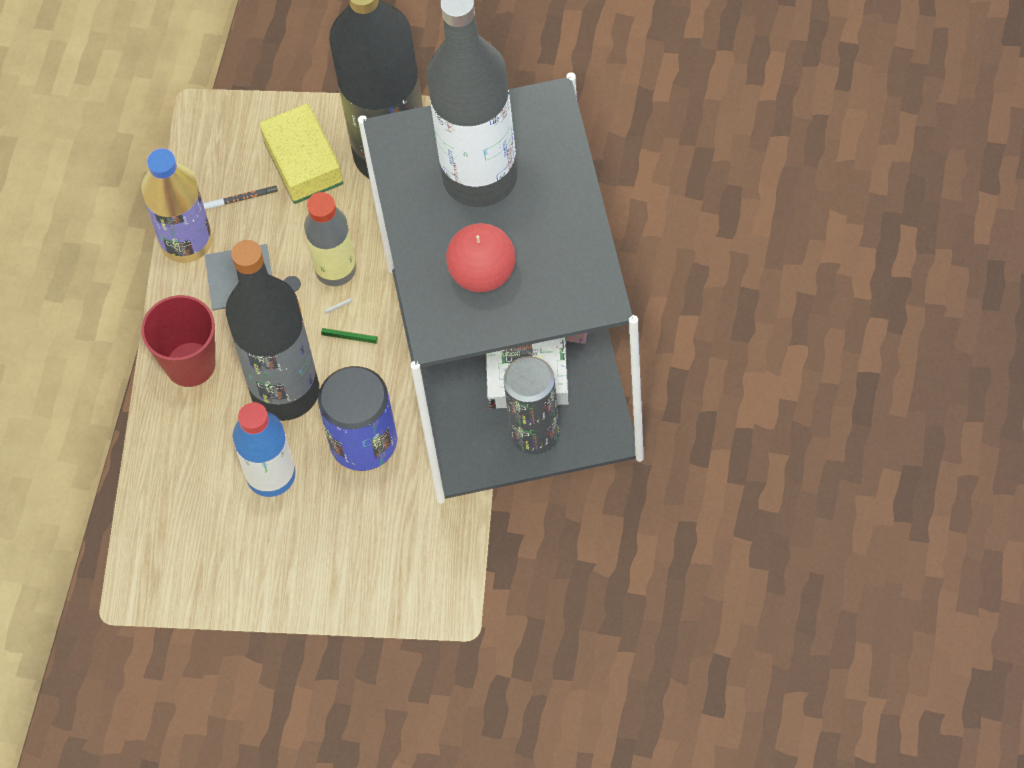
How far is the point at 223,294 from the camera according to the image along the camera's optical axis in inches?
127.28

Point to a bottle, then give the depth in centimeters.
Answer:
(270, 337), 299.4 centimeters

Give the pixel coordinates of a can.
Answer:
[357, 418]

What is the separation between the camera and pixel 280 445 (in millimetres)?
3039

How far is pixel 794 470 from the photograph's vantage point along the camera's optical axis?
3097 mm

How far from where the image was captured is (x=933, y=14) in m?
3.350

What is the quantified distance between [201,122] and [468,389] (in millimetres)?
473

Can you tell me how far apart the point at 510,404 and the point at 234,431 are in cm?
29.0

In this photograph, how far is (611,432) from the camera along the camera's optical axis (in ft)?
10.242

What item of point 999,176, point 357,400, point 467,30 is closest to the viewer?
point 467,30

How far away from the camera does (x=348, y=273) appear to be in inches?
126.78

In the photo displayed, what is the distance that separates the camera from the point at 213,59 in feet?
13.967

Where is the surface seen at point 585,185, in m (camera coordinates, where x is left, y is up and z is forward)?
(-0.073, 0.198, 2.911)

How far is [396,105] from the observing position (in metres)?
3.154

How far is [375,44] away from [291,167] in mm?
247

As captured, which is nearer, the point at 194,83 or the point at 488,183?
the point at 488,183

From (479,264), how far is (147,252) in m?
1.391

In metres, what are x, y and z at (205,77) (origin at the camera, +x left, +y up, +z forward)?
(0.446, 0.446, 4.244)

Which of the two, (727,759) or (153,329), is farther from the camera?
(153,329)
